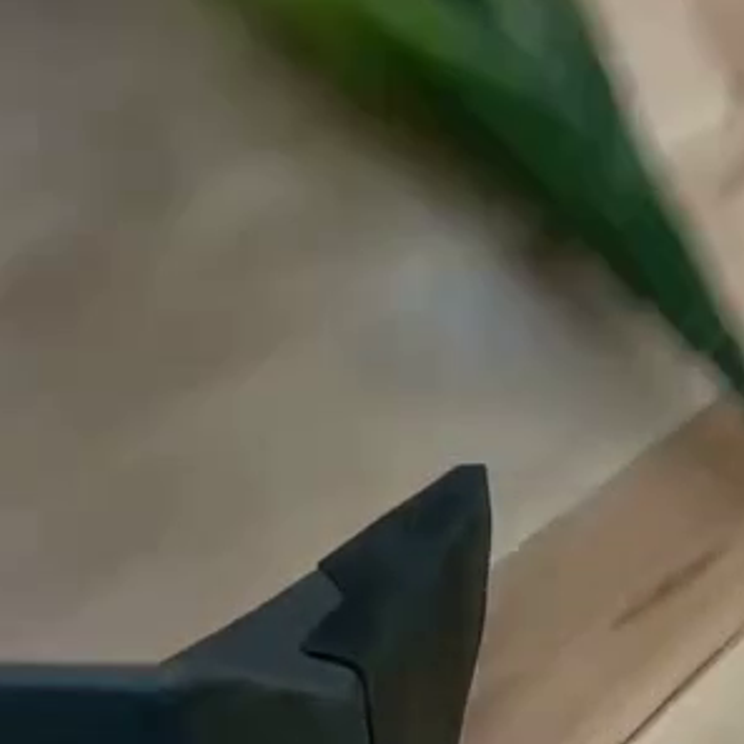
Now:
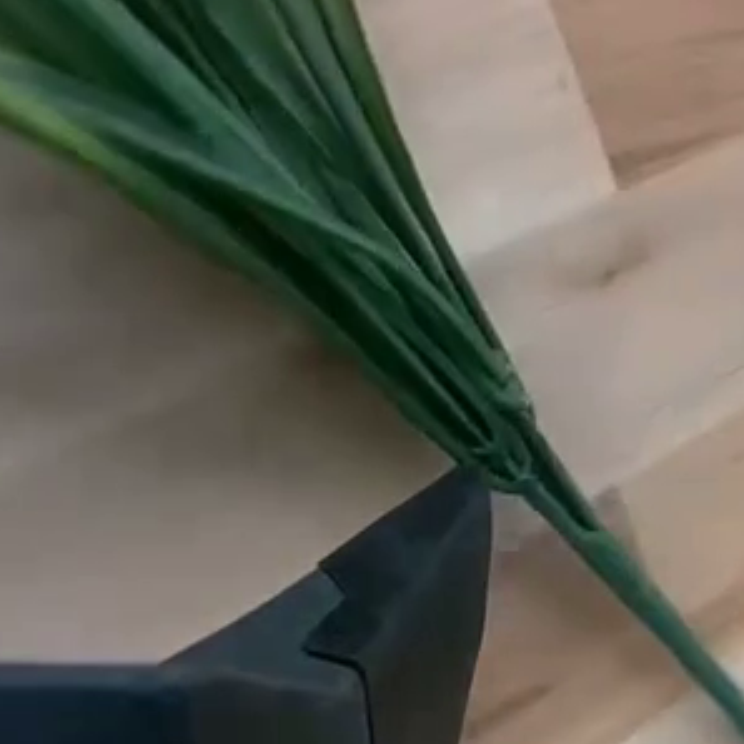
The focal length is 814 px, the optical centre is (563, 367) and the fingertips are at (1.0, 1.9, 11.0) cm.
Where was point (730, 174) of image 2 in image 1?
out of view
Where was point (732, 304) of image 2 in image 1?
out of view
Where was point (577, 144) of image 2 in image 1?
[701, 72]
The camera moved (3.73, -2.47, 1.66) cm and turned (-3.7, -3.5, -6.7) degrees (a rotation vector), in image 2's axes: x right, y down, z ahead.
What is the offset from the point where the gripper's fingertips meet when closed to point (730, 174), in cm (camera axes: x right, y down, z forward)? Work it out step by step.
Match in image 1: out of view, so can't triangulate
Estimated depth: about 13.5 cm
Right of the camera = (x - centre x) * depth / focal length = (730 - 563) * 13.5 / 814 = 2.8 cm
Down from the camera = (y - centre y) * depth / focal length = (174 - 367) * 13.5 / 814 = -3.2 cm
Offset = (right, down, depth) - fingertips = (2.8, -3.2, 13.5) - (1.0, 1.9, 11.0) = (1.8, -5.1, 2.5) cm
If I closed now, would that point be between the fingertips? no
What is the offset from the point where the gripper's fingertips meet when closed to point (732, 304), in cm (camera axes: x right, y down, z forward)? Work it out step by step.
Match in image 1: out of view, so can't triangulate
Estimated depth: about 13.9 cm
Right of the camera = (x - centre x) * depth / focal length = (732 - 563) * 13.9 / 814 = 2.9 cm
Down from the camera = (y - centre y) * depth / focal length = (304 - 367) * 13.9 / 814 = -1.1 cm
Offset = (right, down, depth) - fingertips = (2.9, -1.1, 13.9) - (1.0, 1.9, 11.0) = (1.9, -3.0, 2.9) cm
If I closed now, would that point be between the fingertips? no
